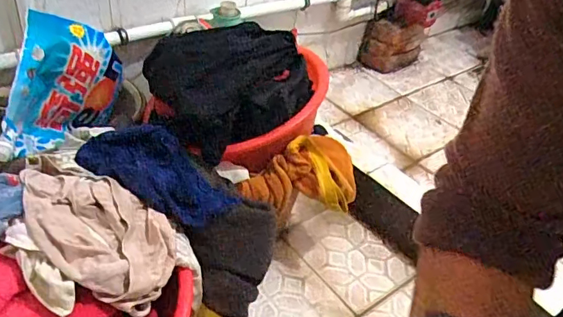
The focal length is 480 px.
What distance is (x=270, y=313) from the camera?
0.948 metres

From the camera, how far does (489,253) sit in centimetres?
29.5

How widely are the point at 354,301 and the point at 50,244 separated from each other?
2.134 ft

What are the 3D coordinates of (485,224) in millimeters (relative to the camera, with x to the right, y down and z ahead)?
(120, 39, 295)

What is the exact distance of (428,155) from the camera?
141.2 centimetres

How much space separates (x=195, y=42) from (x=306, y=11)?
1.971 feet

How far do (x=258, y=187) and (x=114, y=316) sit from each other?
0.376 meters

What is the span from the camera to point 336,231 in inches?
45.02

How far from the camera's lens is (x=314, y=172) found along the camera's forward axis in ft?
2.995

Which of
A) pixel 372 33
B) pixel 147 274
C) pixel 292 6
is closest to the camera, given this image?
pixel 147 274

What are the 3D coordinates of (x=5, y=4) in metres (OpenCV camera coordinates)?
(-0.564, -0.316, 0.927)

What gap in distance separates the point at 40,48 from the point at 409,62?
4.499 feet

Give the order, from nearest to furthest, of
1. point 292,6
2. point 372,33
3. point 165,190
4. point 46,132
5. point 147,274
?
point 147,274
point 165,190
point 46,132
point 292,6
point 372,33

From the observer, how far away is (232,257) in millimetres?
728

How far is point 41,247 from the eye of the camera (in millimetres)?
535

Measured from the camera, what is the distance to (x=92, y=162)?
713 millimetres

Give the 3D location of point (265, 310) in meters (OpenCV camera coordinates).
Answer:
(-0.033, 0.299, 0.951)

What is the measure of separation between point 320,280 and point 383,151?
20.00 inches

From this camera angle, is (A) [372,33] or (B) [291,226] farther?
(A) [372,33]

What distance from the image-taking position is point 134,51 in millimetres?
1077

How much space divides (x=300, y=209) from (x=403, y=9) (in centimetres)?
86.5

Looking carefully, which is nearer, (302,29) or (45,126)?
(45,126)

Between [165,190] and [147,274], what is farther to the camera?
[165,190]
